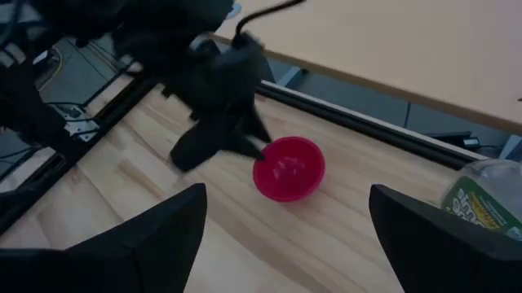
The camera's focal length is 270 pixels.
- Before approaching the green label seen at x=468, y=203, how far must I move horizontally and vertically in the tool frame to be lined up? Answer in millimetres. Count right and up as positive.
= 205, -96
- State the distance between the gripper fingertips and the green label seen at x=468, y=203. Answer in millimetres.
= 269
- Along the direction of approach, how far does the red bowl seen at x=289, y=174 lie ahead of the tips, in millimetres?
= 316
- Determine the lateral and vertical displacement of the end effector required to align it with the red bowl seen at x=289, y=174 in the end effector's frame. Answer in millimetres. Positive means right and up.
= 32, -147
